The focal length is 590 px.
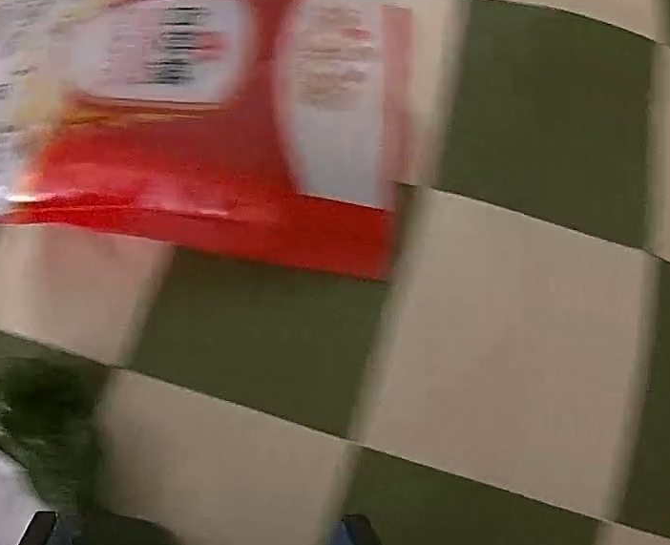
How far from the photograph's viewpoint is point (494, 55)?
192 millimetres

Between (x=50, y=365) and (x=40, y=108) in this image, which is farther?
(x=40, y=108)

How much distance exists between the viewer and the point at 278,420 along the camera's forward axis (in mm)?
155

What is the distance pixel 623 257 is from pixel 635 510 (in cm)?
7.2

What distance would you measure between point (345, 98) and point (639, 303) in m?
0.110

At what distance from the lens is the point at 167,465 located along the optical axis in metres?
0.153

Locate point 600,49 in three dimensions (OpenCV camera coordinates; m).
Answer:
(0.100, -0.083, 0.188)

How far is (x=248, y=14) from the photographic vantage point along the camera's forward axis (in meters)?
0.199

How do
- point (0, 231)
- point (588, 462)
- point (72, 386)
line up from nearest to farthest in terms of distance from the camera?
1. point (588, 462)
2. point (72, 386)
3. point (0, 231)

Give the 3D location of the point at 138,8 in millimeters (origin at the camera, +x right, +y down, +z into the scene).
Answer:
(-71, -108, 207)

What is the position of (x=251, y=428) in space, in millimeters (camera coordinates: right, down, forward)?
(-22, 42, 155)

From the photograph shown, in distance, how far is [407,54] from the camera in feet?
0.637

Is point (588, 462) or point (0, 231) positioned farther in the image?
point (0, 231)

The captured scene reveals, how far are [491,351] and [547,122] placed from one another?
0.259 ft

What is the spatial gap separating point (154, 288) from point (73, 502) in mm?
70

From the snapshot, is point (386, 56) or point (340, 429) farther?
point (386, 56)

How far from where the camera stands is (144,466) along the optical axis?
0.154m

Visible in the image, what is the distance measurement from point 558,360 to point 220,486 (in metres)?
0.100

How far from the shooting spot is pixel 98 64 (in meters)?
0.197

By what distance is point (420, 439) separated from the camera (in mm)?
150

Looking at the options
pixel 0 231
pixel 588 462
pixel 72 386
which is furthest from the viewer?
pixel 0 231

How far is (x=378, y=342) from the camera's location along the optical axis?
0.162 meters

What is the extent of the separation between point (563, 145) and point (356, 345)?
0.094m
